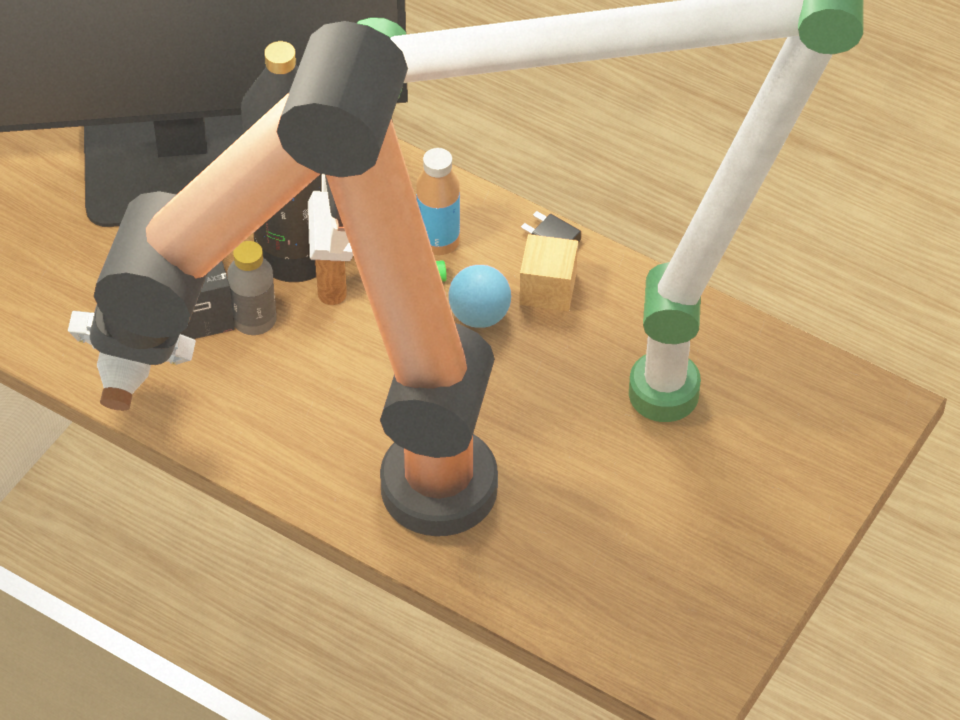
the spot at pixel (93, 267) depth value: 10 ft.
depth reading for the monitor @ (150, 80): 10 ft.
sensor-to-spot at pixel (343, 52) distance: 8 ft.
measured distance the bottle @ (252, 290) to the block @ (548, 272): 1 ft.
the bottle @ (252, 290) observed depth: 9 ft.
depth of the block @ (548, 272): 9 ft.
